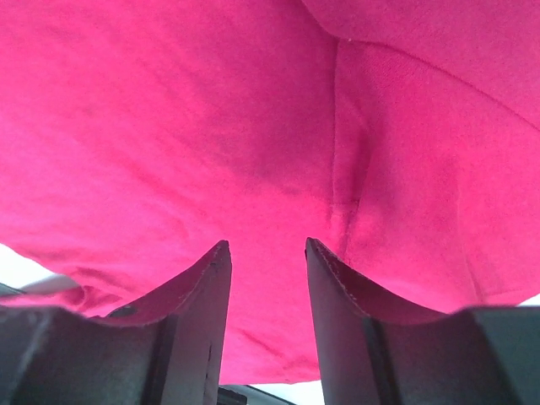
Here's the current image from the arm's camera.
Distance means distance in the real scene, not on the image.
| range the point at <94, 72> to the point at <62, 236> | 10.8 cm. |
| range offset the point at <477, 291> behind the point at <94, 72> | 8.2 cm. |
| the point at <62, 236> z distance from camera | 19.4 cm. |
